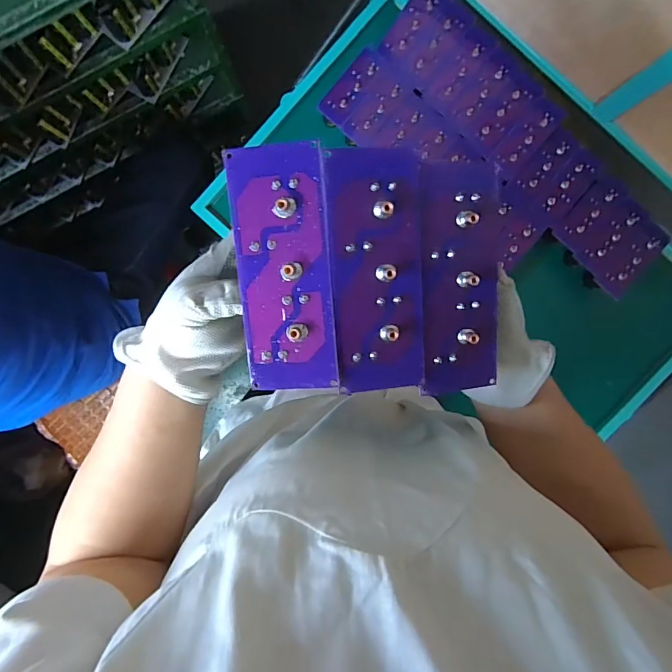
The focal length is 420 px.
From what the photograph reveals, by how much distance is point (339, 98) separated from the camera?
715 mm

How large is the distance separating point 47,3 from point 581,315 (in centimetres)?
94.7

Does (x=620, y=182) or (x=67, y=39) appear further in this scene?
(x=620, y=182)

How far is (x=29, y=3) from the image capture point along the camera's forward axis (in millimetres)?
544

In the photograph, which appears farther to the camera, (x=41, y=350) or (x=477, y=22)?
(x=477, y=22)

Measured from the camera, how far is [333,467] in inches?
9.18

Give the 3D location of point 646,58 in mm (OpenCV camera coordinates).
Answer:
(359, -320, 481)

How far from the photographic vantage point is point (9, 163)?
782mm

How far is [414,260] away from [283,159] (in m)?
0.092

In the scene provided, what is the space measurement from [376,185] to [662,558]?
0.346 meters

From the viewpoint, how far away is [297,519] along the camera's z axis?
0.197 meters

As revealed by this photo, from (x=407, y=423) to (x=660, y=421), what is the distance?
1714mm

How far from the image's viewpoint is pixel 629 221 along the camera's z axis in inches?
27.96

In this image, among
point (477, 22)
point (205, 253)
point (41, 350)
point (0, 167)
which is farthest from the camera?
point (0, 167)

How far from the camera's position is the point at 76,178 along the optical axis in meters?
0.910

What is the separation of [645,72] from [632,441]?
5.192ft

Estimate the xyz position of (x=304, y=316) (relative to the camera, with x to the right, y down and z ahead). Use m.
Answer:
(-0.019, -0.011, 0.242)

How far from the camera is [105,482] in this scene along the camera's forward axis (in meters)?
0.297

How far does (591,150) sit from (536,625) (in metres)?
0.757

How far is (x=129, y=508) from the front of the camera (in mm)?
297

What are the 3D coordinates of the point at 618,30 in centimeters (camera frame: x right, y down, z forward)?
(32.7, -35.5, 48.4)

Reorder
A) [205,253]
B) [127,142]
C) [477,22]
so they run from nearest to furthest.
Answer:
[205,253] < [477,22] < [127,142]

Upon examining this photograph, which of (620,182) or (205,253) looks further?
(620,182)
